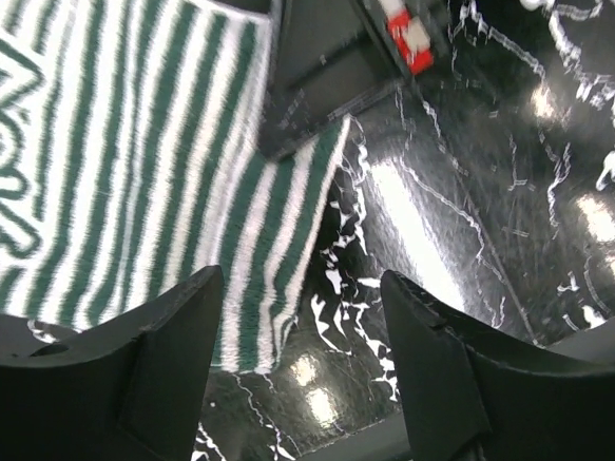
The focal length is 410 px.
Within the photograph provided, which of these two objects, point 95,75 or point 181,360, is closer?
point 181,360

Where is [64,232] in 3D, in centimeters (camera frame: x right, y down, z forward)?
(-13.2, 0.1, 22.2)

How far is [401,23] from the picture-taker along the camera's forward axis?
13.6cm

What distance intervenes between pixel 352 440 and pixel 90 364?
21.6 centimetres

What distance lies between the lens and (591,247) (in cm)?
22.1

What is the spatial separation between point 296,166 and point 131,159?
0.289ft

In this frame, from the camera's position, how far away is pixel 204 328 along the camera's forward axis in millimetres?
125

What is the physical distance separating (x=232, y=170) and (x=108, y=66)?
86 mm

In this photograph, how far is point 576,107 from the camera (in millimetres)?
214

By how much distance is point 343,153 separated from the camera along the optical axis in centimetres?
22.5

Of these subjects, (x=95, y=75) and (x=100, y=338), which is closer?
(x=100, y=338)

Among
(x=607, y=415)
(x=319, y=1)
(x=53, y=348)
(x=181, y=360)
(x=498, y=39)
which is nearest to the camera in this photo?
(x=607, y=415)

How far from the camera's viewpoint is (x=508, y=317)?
0.748 ft

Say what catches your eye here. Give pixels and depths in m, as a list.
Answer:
- black marbled table (496, 204): 0.222 m
- striped towel (127, 183): 0.218 m

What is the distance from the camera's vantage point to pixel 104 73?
8.45 inches

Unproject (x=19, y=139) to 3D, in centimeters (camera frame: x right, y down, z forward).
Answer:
(-15.5, -4.9, 21.9)

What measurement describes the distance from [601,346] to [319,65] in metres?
0.21

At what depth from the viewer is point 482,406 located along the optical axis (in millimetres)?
68
